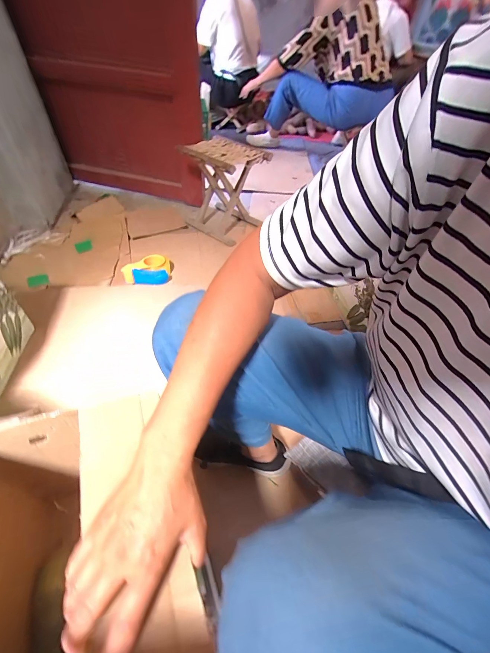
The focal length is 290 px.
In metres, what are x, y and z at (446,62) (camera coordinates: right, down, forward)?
(0.114, -0.150, 0.164)

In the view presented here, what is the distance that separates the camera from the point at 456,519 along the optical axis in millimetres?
256

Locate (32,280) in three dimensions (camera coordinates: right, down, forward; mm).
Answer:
(-750, -162, 1025)

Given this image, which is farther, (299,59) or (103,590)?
(299,59)

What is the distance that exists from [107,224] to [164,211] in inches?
10.84

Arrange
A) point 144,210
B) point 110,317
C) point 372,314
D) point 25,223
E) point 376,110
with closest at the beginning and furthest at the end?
point 372,314 < point 110,317 < point 25,223 < point 144,210 < point 376,110

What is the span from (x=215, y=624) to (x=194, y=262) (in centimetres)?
104.0

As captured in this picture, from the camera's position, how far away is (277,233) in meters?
0.28

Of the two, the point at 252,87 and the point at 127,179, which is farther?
the point at 252,87

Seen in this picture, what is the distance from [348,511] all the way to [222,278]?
24.4 cm

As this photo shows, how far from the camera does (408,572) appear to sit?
0.620ft

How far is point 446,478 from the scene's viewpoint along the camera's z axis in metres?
0.27

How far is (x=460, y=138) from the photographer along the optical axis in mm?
170

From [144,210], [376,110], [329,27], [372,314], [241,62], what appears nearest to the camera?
[372,314]

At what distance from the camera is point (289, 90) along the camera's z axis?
1.81m

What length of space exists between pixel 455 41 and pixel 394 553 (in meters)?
0.32

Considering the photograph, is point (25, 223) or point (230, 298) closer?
point (230, 298)

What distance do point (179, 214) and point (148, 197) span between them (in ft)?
0.80

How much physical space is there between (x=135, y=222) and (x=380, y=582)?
1.43m

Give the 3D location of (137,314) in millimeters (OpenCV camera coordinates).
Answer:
(-410, -46, 1105)

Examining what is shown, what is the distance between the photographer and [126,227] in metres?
1.29

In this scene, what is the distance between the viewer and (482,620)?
7.72 inches

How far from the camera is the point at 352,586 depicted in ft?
0.56
